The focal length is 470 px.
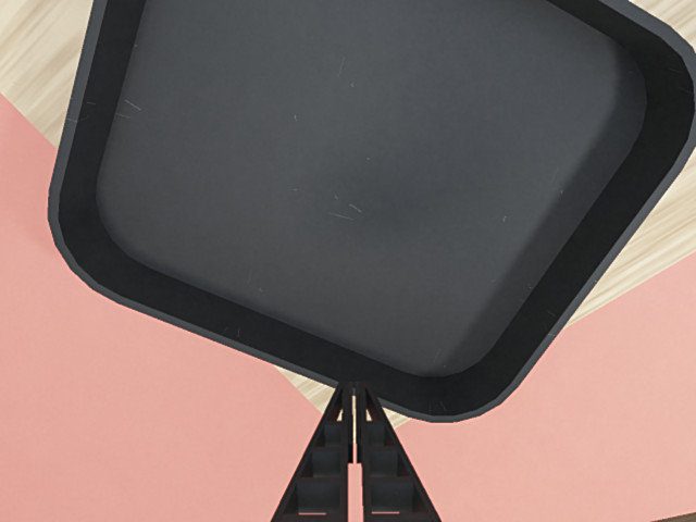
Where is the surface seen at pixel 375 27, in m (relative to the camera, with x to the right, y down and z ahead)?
(0.014, -0.121, 0.246)

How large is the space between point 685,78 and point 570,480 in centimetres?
29.8

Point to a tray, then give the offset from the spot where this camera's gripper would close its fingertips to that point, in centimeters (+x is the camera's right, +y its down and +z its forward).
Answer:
[369,177], offset (1.0, -9.6, 10.2)

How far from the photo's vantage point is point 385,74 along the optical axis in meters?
0.255

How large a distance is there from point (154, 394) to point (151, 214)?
138 mm

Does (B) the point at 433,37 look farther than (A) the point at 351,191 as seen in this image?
No

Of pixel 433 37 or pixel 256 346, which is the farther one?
pixel 256 346

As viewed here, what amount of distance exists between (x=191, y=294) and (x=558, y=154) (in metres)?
0.233

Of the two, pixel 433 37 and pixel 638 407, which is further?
pixel 638 407

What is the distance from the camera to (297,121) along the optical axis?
264 mm

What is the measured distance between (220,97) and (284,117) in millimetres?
36

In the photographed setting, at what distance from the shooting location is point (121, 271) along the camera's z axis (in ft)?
0.919

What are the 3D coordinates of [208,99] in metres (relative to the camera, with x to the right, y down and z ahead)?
(-0.076, -0.088, 0.260)

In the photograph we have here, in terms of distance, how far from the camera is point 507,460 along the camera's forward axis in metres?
0.365

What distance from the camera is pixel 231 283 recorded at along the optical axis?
0.995ft

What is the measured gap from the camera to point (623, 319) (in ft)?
1.038

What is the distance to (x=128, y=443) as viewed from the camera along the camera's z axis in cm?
36.0

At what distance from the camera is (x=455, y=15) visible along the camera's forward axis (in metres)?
0.243
